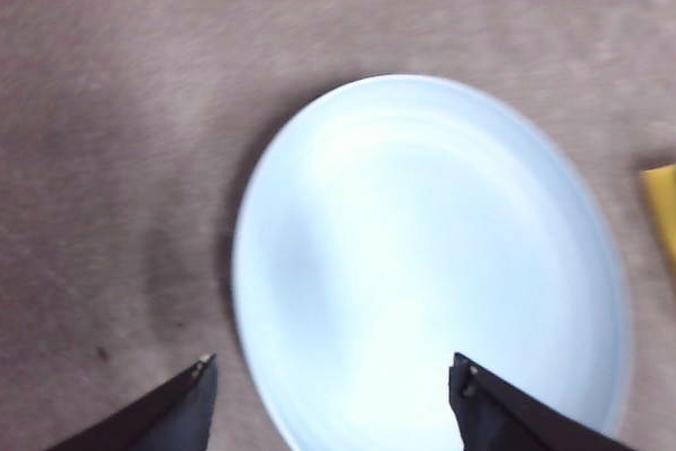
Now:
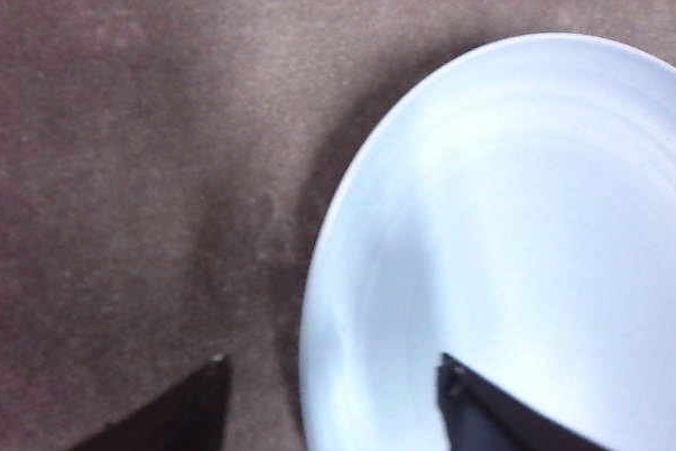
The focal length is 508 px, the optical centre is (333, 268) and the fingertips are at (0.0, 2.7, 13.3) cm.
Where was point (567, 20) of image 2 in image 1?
[416, 66]
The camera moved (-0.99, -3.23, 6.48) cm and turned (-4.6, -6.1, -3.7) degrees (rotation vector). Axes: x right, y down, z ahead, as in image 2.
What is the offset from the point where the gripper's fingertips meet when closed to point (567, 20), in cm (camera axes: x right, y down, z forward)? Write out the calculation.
Same point in image 1: (416, 66)
Lens distortion: small
With the camera's turn undone = (416, 66) rotated by (4.6, 6.1, 3.7) degrees = (492, 19)
Disparity in x = 492 - 567 = -75 px
Pixels from centre = 492 - 333 = 159 px
Depth = (focal length × move right - pixels from centre × move ahead) / disparity = (508 × (-0.99) - 159 × 6.48) / (-75) = (-502.92 - 1030.32) / (-75) = -1533.24 / (-75) = 20.4 cm
Right of the camera = (x - centre x) × depth / focal length = (567 - 333) × 20.4 / 508 = 9.4 cm
Down from the camera = (y - centre y) × depth / focal length = (20 - 268) × 20.4 / 508 = -10.0 cm
Offset = (right, down, depth) - fingertips = (9.4, -10.0, 20.4) - (0.0, 2.7, 13.3) = (9.4, -12.7, 7.1) cm
If I closed now, would that point be between the fingertips? no
